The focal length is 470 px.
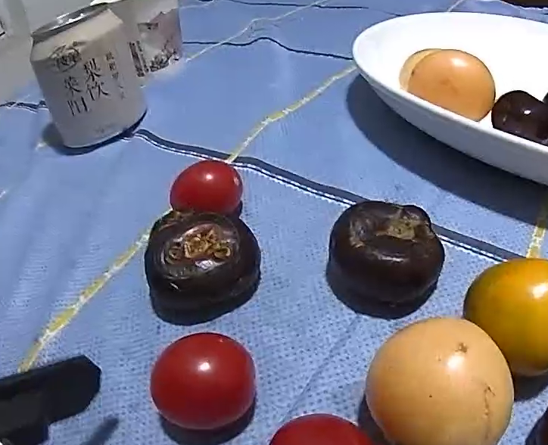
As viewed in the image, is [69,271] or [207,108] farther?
[207,108]

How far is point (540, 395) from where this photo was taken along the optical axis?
123 mm

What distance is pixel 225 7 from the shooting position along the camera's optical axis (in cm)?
56.6

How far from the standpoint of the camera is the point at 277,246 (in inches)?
7.57

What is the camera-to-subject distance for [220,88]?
336 millimetres

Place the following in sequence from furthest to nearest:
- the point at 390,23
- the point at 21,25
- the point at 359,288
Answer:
the point at 21,25 → the point at 390,23 → the point at 359,288

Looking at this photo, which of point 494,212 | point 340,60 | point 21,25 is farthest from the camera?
point 21,25

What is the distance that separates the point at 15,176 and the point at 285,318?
0.243 meters

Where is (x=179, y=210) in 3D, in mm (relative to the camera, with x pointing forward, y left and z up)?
(186, 38, 6)

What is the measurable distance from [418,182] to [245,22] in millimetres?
358

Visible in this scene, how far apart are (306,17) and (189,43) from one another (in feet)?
0.417

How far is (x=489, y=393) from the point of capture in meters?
0.096

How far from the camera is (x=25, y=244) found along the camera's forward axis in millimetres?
230

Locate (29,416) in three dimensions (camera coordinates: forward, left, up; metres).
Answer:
(0.094, 0.061, -0.042)

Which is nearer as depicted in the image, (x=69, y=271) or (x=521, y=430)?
(x=521, y=430)

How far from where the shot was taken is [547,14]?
1.573ft

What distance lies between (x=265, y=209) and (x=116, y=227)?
75 mm

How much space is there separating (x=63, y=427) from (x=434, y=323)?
0.128 m

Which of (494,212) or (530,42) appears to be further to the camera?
(530,42)

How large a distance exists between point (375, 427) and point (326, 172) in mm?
133

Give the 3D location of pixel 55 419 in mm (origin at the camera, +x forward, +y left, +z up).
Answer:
(107, 60, -49)

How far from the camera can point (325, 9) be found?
0.503 metres

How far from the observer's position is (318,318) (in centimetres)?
16.0
